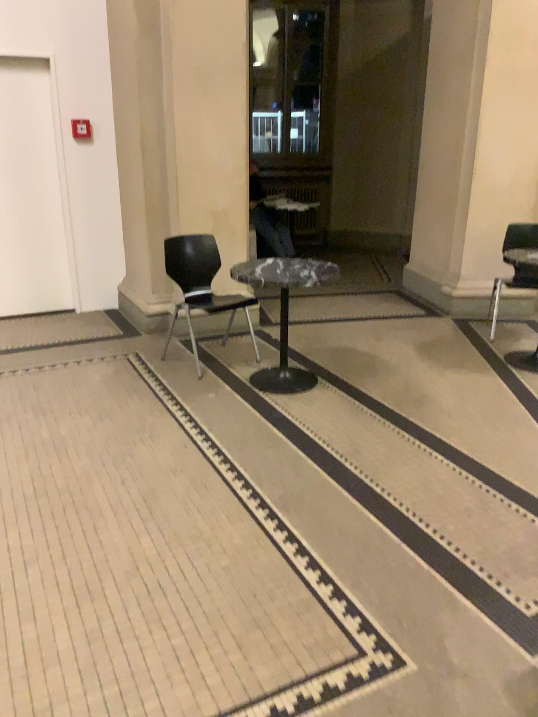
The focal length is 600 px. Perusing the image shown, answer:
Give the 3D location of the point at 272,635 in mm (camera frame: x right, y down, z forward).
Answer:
(12, 863, 1801)

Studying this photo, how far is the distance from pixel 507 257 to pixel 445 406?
1.70 metres

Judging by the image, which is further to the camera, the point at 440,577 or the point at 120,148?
the point at 120,148

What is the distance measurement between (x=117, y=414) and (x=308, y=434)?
1.04 meters

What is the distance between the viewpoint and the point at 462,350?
4250 mm

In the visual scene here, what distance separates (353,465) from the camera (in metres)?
2.75

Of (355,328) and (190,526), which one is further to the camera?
(355,328)

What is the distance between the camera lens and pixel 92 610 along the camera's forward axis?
6.18 ft

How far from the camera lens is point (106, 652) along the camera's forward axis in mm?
1731

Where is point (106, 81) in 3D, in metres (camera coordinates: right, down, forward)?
(-1.28, -2.14, 4.72)

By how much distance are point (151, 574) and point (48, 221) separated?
12.0 feet

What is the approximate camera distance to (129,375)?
3748 millimetres

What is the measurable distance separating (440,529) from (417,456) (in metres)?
0.58

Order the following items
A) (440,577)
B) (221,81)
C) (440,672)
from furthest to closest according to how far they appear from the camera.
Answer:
(221,81) > (440,577) > (440,672)

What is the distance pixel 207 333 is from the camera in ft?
15.0

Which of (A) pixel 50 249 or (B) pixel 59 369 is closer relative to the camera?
(B) pixel 59 369

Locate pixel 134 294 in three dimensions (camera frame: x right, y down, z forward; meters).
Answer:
(-1.04, -0.44, 4.66)

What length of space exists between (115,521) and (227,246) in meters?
2.67

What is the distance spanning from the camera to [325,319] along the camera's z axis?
4797mm

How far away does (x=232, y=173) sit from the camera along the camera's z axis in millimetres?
4430

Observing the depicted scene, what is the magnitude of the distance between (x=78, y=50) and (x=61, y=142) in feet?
2.31

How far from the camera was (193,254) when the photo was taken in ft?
13.3

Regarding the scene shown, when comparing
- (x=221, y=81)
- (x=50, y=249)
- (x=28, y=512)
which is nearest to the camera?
(x=28, y=512)
